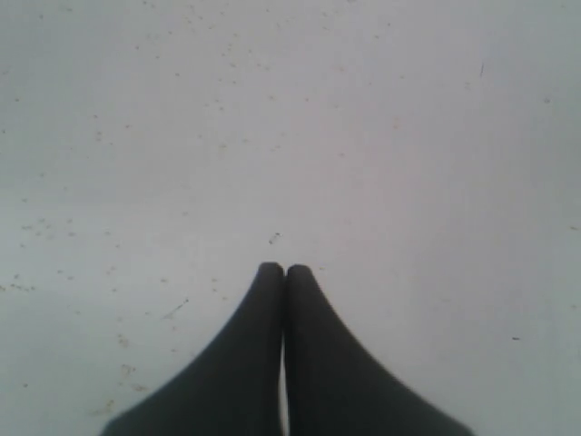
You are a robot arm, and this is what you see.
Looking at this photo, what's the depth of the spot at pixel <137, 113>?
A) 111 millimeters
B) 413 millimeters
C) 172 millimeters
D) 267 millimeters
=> D
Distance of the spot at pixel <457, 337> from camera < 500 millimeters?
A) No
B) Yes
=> B
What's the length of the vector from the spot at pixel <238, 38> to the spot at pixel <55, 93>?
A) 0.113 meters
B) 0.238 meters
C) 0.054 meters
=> A
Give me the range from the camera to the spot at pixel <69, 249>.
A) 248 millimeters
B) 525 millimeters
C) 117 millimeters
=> A
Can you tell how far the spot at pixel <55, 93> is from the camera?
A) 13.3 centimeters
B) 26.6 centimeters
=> B
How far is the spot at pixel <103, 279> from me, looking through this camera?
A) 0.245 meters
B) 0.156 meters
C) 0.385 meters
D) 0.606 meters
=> A
